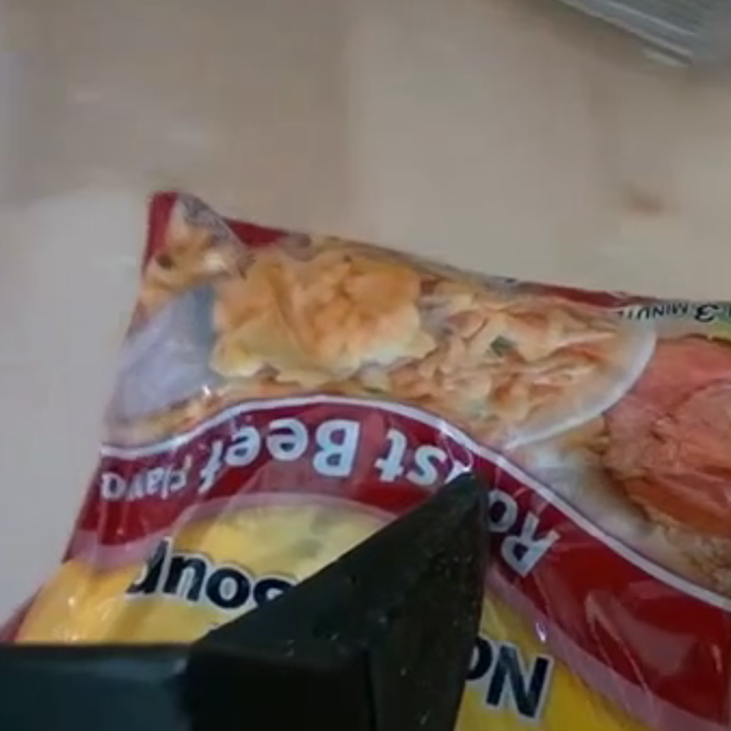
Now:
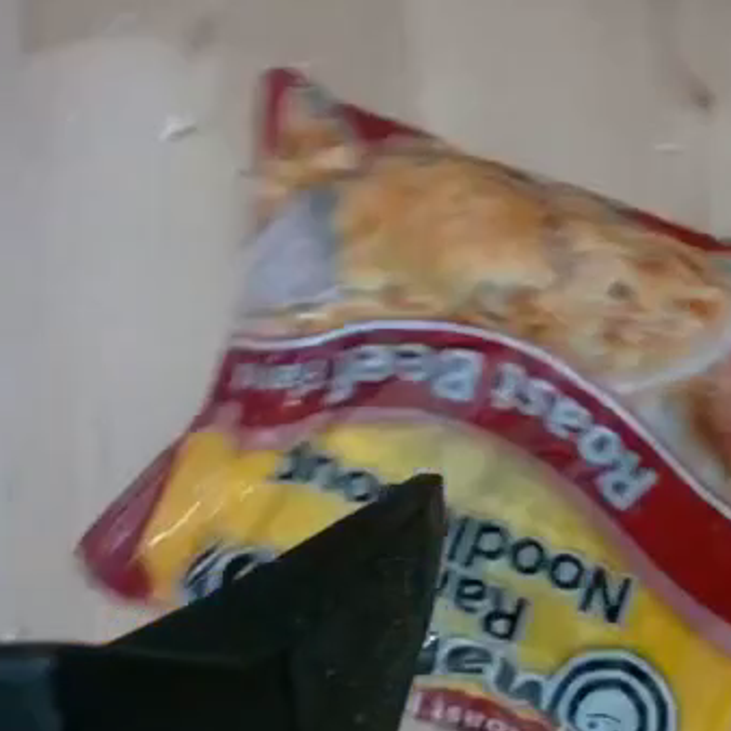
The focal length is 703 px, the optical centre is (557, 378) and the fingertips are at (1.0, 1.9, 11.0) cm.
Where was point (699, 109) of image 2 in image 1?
[645, 212]
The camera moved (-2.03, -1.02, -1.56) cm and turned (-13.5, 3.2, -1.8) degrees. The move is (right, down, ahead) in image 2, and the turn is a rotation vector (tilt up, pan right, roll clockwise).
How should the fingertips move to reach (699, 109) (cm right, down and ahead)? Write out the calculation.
Match in image 1: (645, 212)
Lens distortion: small
With the camera's turn undone = (645, 212) rotated by (13.5, -3.2, 1.8) degrees = (620, 27)
Parallax in y = 27 - 109 = -82 px
Pixels from centre = 27 - 378 = -351 px
Depth = (focal length * move down - pixels from centre * move ahead) / parallax = (703 * (-1.02) - (-351) * (-1.56)) / (-82) = (-717.06 - 547.56) / (-82) = -1264.62 / (-82) = 15.4 cm
Right of the camera = (x - centre x) * depth / focal length = (699 - 557) * 15.4 / 703 = 3.1 cm
Down from the camera = (y - centre y) * depth / focal length = (109 - 378) * 15.4 / 703 = -5.9 cm
Offset = (right, down, depth) - fingertips = (3.1, -5.9, 15.4) - (1.0, 1.9, 11.0) = (2.1, -7.8, 4.4) cm
If I closed now, would that point be between the fingertips? no
